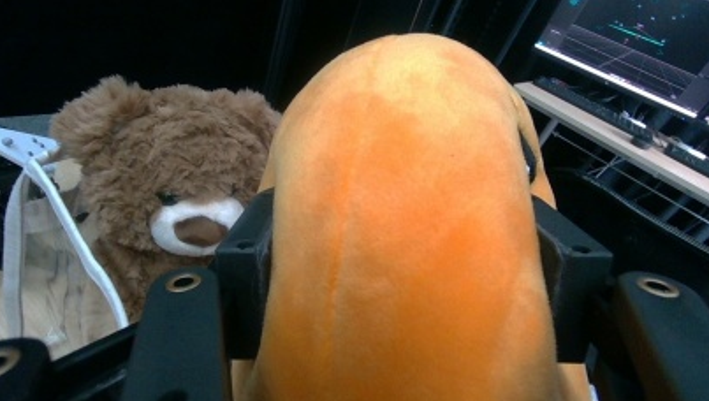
- In this picture, how far from the camera is the surface at 13,310?
- Approximately 281mm
- How far is the surface at 291,4 from me, looking through this camera?
- Approximately 1380mm
- In this picture, how far from the camera is the surface at 579,236?
- Approximately 77mm
- Based on this photo, what's the distance between the surface at 491,384 and the surface at 678,169?
- Approximately 1482mm
- Compare the depth of the surface at 491,384 and the surface at 678,169. Which is farther?
- The surface at 678,169
- Is the surface at 377,310 nearer than 130mm to the camera or not? Write 1 for yes and 0 for no.
- 1
- What's the camera's distance to the surface at 539,328?
- Approximately 64mm
- Straight-line distance, the surface at 291,4 to the surface at 377,310?
- Approximately 1525mm
